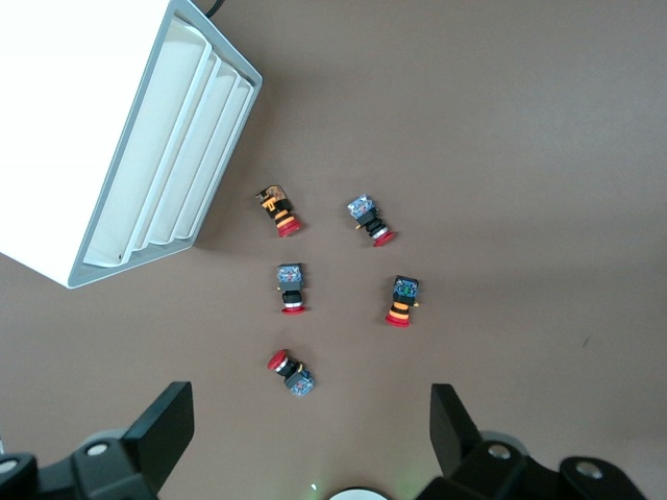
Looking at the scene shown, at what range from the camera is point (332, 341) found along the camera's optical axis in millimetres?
669

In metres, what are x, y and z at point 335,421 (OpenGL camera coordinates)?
(-0.003, -0.287, -0.692)

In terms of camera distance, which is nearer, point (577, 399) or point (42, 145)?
point (42, 145)

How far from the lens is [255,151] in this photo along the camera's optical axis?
625 millimetres

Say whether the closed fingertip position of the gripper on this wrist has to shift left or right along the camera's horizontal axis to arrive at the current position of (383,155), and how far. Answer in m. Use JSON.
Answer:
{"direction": "right", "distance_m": 0.081}

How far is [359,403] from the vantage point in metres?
0.684

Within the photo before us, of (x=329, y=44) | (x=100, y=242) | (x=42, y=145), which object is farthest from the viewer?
(x=329, y=44)

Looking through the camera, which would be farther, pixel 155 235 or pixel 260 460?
pixel 260 460

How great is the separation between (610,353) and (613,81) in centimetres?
41.5

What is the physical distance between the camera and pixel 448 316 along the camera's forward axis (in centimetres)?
64.8

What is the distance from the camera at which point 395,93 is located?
598 mm

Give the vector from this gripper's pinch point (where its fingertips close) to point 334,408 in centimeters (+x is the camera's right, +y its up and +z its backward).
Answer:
(0.6, -20.2, -52.4)

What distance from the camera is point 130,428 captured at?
0.117 metres

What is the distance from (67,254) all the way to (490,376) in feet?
2.013

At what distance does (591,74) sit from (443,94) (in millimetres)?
211

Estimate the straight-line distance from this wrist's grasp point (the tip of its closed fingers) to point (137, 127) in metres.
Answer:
0.337

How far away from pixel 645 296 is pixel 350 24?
61.2 cm

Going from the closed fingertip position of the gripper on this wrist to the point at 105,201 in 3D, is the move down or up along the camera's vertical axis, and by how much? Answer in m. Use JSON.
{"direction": "up", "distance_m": 0.112}

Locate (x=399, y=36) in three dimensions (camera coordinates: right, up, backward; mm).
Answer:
(92, 317, -585)

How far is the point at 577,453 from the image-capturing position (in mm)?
673

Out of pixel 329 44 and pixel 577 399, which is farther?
pixel 577 399

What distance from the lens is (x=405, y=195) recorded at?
2.040 feet

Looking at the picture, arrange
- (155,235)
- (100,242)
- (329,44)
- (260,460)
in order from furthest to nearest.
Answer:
(260,460) → (329,44) → (155,235) → (100,242)

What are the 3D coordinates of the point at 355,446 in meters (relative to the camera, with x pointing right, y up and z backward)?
(0.033, -0.333, -0.698)

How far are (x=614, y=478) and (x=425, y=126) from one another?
0.569 metres

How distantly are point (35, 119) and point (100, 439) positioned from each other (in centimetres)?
35.6

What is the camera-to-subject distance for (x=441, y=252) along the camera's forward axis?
633 mm
